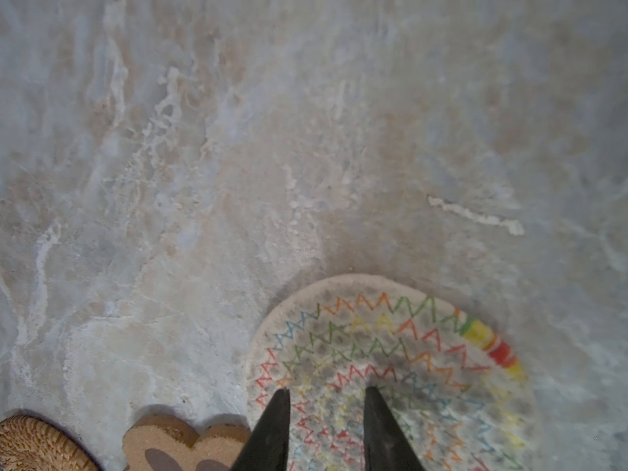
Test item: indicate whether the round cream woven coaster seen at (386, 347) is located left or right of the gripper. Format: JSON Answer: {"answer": "right"}
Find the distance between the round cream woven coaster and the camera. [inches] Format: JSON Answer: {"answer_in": 3.6}
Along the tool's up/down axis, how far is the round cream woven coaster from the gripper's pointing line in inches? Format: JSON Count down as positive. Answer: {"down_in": -0.8}
